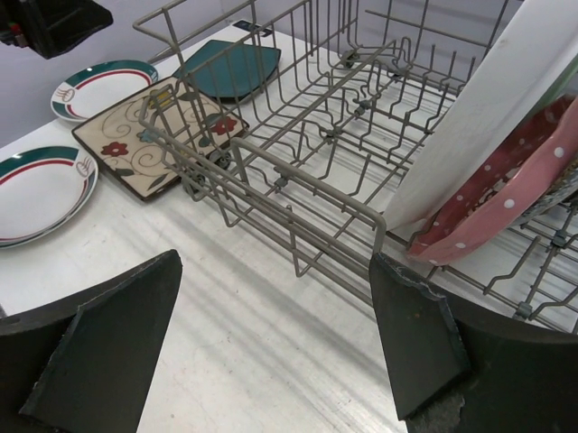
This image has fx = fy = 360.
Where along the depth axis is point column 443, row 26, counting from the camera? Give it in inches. 21.5 in.
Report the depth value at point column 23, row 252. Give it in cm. 47.0 cm from the camera.
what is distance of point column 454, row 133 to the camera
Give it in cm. It's roughly 22.1 cm from the lens.
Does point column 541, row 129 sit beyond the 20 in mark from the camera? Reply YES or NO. NO
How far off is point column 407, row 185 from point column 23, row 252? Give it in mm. Around 494 mm, point to point.
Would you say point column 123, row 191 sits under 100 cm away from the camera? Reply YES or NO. YES
